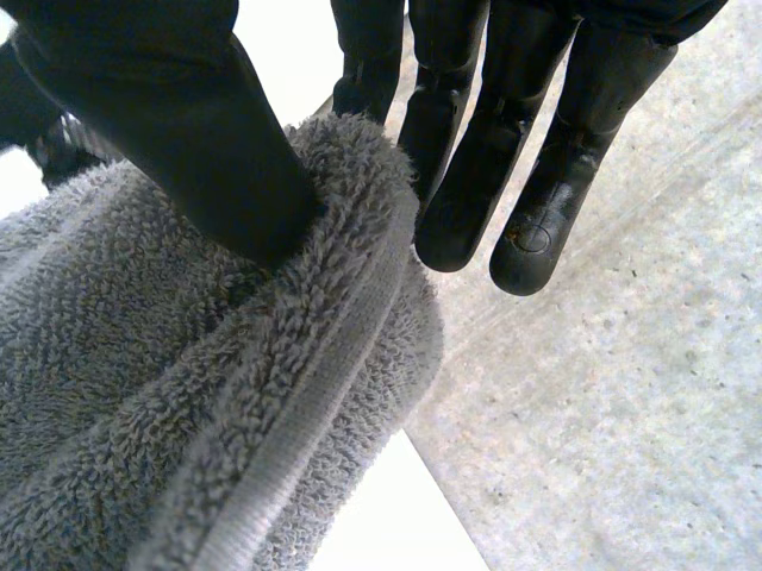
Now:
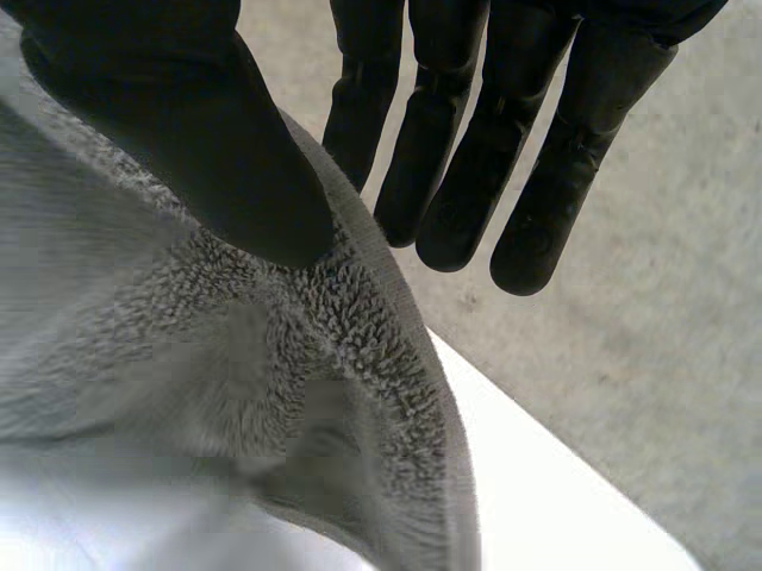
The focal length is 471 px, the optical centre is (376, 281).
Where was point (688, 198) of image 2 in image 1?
[739, 475]
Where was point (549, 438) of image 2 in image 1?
out of view
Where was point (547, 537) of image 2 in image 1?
out of view
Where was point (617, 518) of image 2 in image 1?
out of view
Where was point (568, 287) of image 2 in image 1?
[598, 517]
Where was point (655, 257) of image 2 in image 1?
[694, 521]
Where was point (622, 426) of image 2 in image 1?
out of view
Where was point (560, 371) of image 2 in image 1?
out of view
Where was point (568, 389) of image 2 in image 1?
out of view
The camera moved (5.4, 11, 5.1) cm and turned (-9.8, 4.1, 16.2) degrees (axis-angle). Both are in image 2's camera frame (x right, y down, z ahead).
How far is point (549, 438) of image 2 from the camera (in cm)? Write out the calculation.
Match in image 1: out of view, so can't triangulate
Depth by eye ≈ 63.2 cm
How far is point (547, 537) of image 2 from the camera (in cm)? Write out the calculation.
Match in image 1: out of view, so can't triangulate
Depth by eye ≈ 45.6 cm
